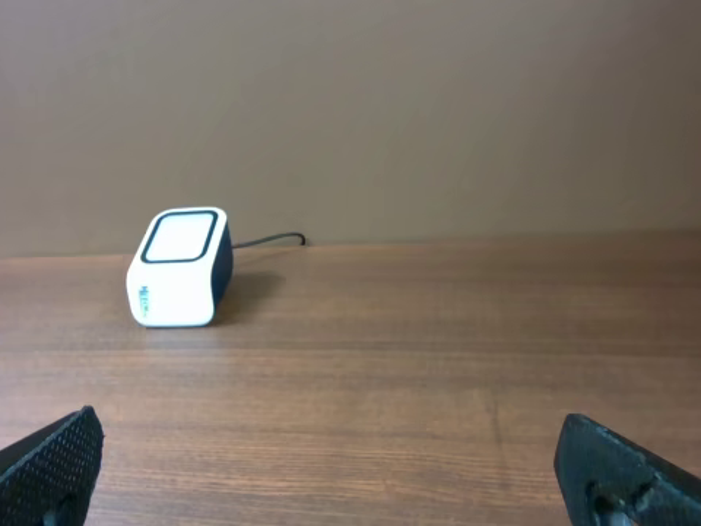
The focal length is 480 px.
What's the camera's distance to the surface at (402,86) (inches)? 22 inches
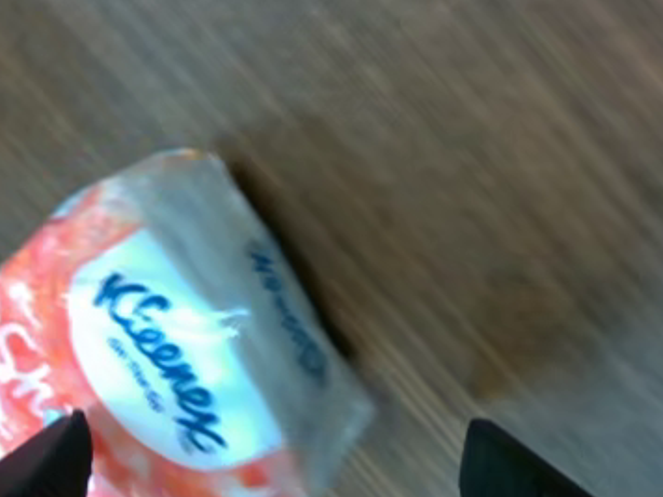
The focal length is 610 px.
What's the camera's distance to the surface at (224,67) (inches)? 4 inches
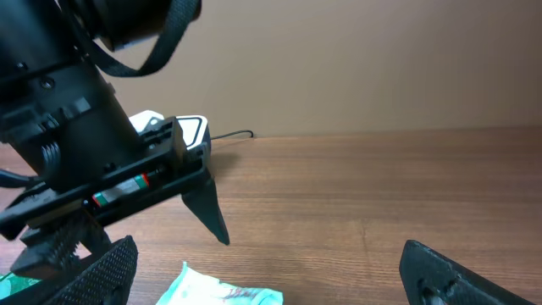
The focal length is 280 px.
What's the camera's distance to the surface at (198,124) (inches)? 20 inches
